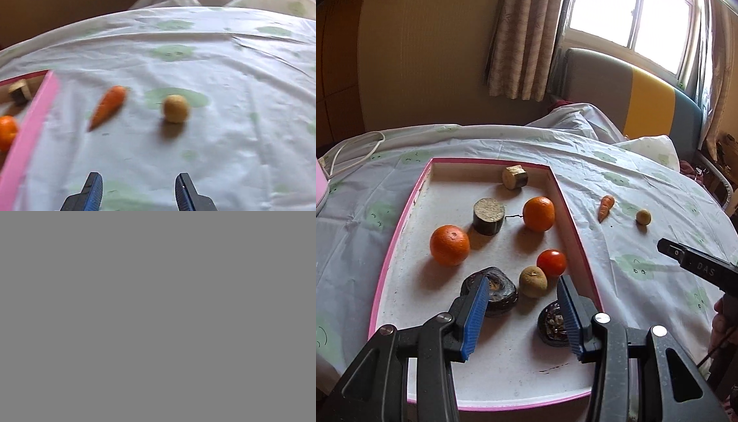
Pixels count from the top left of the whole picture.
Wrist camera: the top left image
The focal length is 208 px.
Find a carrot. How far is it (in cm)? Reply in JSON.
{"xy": [108, 106], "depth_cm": 21.2}
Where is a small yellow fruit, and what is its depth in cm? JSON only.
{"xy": [176, 108], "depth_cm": 18.2}
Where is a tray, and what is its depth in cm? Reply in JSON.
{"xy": [18, 157], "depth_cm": 17.6}
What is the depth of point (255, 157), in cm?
15.1
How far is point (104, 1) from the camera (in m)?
1.094
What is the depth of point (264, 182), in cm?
13.4
